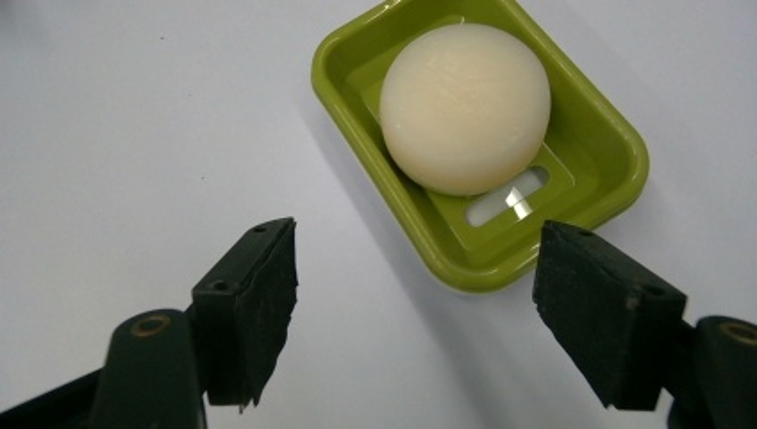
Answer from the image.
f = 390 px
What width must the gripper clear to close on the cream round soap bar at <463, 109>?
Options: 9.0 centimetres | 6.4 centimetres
6.4 centimetres
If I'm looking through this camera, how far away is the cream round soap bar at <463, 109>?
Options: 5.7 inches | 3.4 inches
5.7 inches
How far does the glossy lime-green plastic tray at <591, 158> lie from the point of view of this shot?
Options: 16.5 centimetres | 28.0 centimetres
16.5 centimetres
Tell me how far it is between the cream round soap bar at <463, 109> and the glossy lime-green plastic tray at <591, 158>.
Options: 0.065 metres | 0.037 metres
0.065 metres
